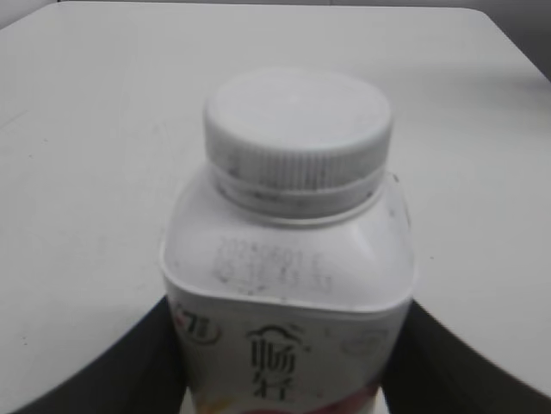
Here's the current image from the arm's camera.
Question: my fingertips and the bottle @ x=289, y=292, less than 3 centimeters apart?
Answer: No.

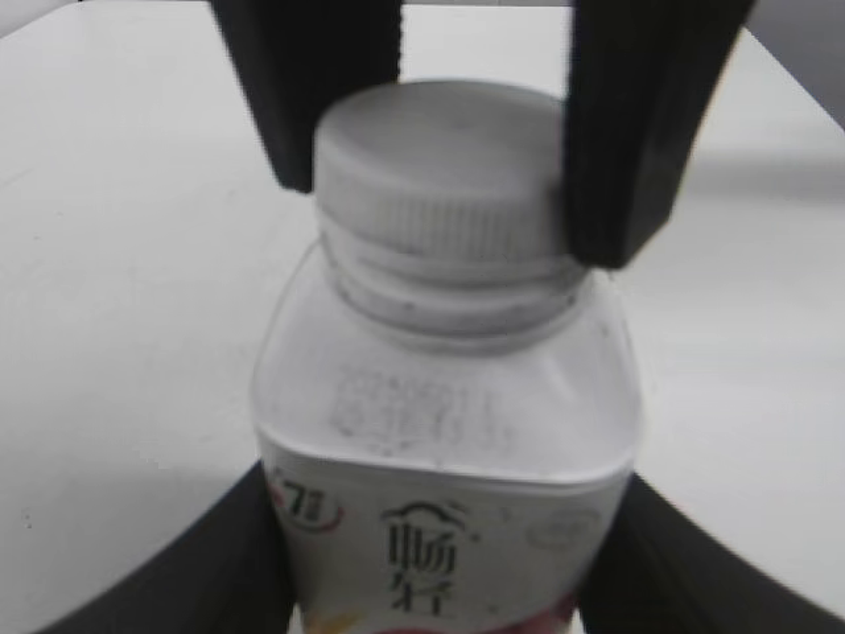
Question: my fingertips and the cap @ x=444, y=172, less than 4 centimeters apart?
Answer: No.

